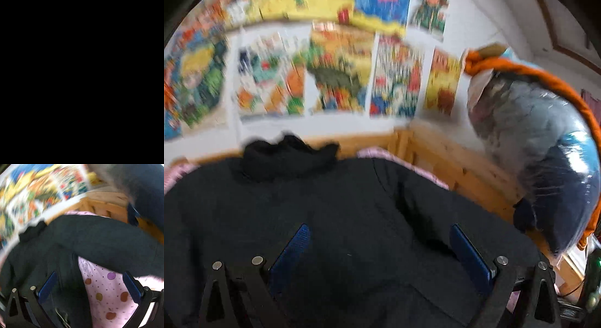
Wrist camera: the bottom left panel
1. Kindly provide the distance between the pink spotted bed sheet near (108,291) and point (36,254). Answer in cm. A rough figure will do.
Straight line: 30 centimetres.
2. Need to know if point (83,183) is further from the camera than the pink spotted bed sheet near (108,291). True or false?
true
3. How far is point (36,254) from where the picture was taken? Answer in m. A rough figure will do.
0.29 metres from the camera.
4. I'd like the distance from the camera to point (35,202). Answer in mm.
566 millimetres from the camera.
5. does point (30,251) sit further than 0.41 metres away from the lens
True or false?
false
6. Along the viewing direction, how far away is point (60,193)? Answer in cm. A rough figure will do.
Looks like 61 centimetres.
